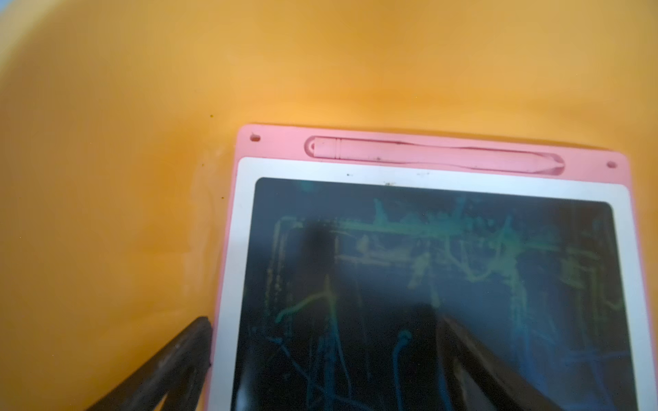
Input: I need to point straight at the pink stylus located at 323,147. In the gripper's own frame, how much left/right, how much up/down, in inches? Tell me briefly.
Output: It's 0.1 in left and 2.4 in up.
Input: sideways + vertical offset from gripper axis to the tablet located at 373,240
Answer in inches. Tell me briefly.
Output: Move 0.8 in right and 1.2 in up.
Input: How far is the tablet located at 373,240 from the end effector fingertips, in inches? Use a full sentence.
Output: The Euclidean distance from the gripper fingertips to the tablet located at 373,240 is 1.6 in.
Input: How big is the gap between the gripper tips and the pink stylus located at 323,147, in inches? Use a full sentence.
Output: Measured from the fingertips, the pink stylus located at 323,147 is 2.9 in away.
